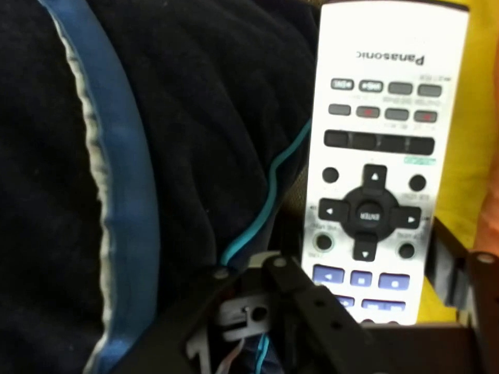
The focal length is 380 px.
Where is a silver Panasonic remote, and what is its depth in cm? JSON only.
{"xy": [391, 42], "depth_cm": 13.3}
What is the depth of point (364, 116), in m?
0.14
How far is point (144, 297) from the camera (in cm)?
12.2
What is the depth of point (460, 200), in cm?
24.7
